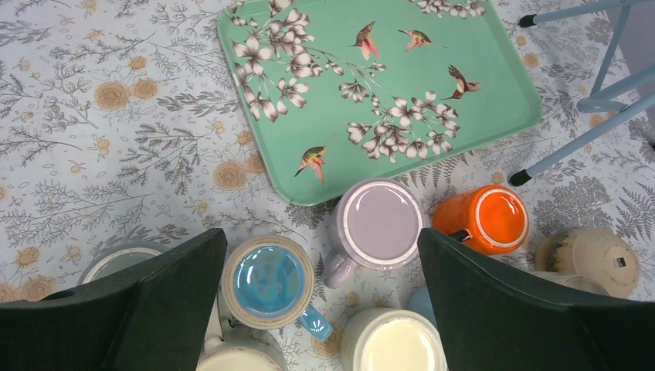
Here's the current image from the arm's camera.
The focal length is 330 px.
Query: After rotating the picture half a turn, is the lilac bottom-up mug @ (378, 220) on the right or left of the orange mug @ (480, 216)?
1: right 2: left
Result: 1
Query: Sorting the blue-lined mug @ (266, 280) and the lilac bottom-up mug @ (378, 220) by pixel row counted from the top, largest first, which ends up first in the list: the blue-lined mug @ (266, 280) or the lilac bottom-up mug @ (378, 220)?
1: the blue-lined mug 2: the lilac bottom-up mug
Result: 1
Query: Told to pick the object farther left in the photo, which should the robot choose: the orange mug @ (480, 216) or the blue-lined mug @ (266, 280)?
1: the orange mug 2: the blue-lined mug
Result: 2
